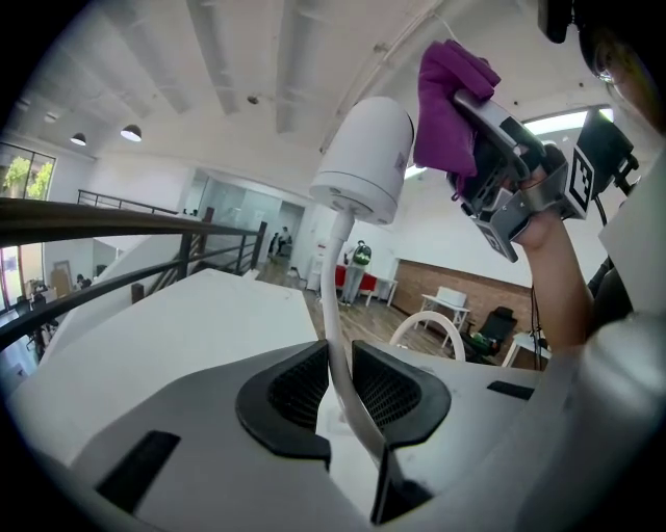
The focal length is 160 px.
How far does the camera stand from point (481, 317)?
7.628 feet

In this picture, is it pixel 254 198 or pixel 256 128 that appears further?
pixel 254 198

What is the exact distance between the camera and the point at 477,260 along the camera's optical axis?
8.602ft

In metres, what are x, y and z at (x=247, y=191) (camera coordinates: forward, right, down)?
(5.085, -3.418, -2.687)

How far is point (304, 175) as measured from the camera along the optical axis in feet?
12.81

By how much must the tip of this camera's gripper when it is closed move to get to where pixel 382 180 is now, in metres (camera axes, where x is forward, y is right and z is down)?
(-0.009, 0.023, -0.112)

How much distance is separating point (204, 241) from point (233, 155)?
2.40 meters

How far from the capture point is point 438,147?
0.12 m

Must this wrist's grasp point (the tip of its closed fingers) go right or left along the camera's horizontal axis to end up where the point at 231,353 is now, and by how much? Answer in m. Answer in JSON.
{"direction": "left", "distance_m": 0.288}

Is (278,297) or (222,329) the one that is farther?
(278,297)

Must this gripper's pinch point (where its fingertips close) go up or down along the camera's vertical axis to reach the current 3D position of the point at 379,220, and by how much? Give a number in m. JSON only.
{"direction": "up", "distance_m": 0.091}

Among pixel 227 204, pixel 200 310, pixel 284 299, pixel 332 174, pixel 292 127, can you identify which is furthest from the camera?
pixel 227 204

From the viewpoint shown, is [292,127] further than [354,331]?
Yes

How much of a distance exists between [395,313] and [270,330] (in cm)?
412.4

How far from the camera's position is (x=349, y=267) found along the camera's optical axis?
384.5 cm

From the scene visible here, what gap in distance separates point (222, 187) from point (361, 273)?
585.6cm

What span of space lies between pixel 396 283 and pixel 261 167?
5.08 meters

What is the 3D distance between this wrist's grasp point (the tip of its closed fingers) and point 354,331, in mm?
2600

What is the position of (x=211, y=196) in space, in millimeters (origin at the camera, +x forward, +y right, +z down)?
(4636, -4707, -2475)

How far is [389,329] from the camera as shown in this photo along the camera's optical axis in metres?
2.87

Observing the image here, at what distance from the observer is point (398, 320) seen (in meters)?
3.49

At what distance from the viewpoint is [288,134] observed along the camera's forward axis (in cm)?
351.7

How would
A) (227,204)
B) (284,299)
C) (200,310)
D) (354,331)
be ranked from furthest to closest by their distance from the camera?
(227,204) → (354,331) → (284,299) → (200,310)

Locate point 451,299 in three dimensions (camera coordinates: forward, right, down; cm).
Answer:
(273.8, 227.2, 74.0)

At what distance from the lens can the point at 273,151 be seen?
3.52 meters

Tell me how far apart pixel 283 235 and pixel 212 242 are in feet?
9.95

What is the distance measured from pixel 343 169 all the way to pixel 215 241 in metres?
5.31
